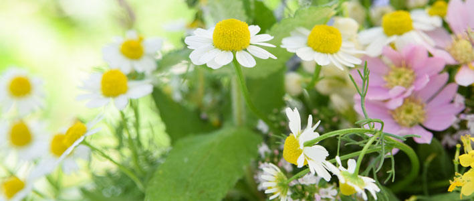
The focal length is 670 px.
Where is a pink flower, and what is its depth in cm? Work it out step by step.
Location: (418, 110)
Endpoints: (360, 113), (462, 105)
Size in the image = sqrt((462 - 360)^2 + (113 - 105)^2) = 102 px
Real size ≈ 2.8 cm
Distance = focal length * real size / size in the image = 670 * 2.8 / 102 = 18.4 cm
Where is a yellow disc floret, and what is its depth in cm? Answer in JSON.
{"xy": [231, 35], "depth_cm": 16.1}
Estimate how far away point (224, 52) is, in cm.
16.1
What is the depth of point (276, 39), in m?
0.18
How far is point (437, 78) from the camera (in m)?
0.18
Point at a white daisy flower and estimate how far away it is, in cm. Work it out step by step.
Location: (228, 44)
Endpoints: (188, 46), (274, 45)
Size in the image = sqrt((274 - 188)^2 + (46 - 45)^2) = 86 px
Real size ≈ 2.1 cm
Distance = focal length * real size / size in the image = 670 * 2.1 / 86 = 16.4 cm
